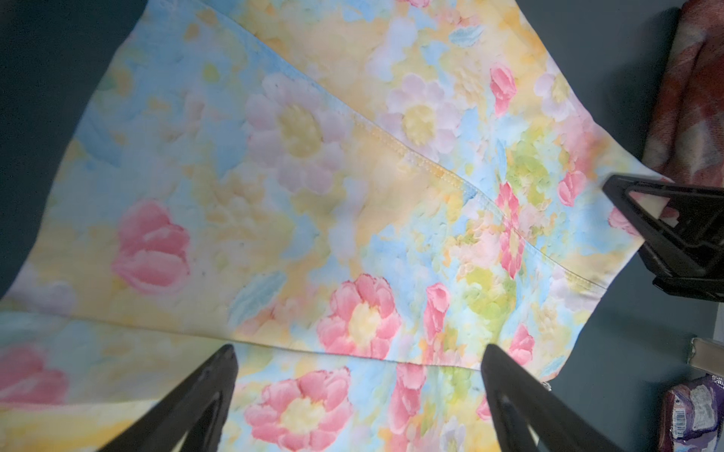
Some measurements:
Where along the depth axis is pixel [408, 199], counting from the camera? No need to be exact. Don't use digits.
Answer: One hundred fifty-nine millimetres
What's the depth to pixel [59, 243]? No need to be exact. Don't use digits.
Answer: Ninety-eight millimetres
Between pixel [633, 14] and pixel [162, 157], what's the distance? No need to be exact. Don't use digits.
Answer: Four hundred ten millimetres
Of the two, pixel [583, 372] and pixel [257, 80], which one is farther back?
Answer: Pixel [583, 372]
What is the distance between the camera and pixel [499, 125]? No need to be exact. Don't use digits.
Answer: One hundred eighty-six millimetres
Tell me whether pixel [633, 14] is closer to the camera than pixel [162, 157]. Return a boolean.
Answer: False
